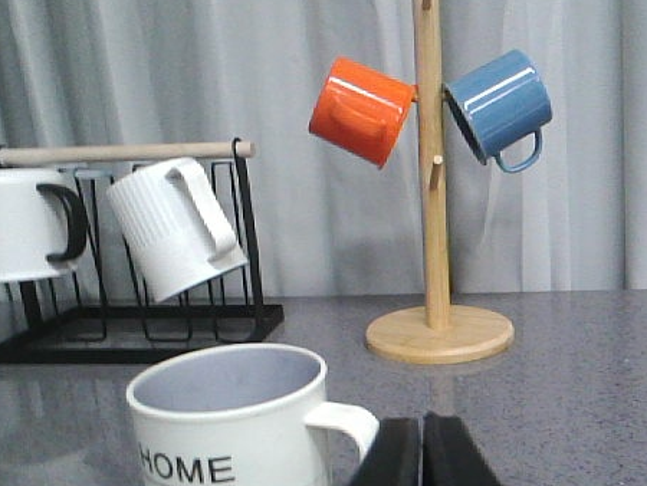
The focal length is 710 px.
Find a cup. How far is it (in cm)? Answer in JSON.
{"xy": [501, 102], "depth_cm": 55.5}
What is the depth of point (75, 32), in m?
0.784
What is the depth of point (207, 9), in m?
0.738
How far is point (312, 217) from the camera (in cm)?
78.9
